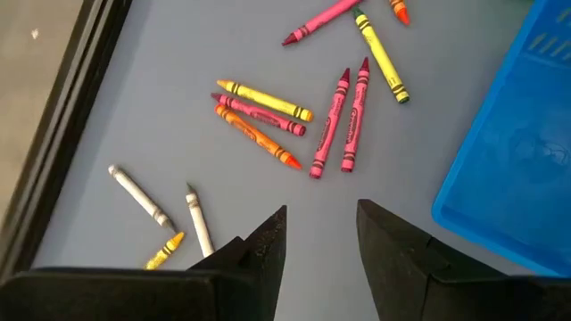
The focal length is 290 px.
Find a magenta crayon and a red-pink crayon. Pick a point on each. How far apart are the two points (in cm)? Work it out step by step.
Magenta crayon: pixel (351, 142), depth: about 21.8 cm
Red-pink crayon: pixel (327, 134), depth: about 22.4 cm
Gap across the image: about 1.9 cm
Depth gap = 22.4 - 21.8 = 0.6 cm
Distance = sqrt(gap across the image^2 + depth gap^2) = sqrt(1.9^2 + 0.6^2) = 2.0 cm
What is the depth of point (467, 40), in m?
0.214
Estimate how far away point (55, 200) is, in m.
0.287
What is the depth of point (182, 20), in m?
0.277
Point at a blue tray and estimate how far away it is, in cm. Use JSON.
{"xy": [502, 203], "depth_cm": 19.4}
